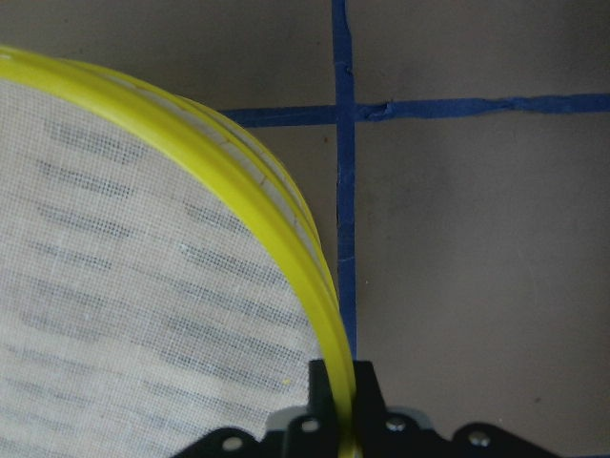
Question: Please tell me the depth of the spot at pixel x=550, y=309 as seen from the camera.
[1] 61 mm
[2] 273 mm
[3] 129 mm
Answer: 2

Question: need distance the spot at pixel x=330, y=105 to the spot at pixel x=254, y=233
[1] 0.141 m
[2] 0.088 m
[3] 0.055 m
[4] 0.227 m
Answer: 1

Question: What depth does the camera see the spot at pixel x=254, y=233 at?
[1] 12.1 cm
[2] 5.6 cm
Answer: 1

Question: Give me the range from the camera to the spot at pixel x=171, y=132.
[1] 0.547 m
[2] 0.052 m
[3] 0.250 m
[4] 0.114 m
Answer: 4

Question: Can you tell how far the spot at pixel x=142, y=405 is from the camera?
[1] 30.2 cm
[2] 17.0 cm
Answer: 2

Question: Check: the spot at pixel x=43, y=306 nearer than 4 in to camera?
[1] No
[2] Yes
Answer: 1

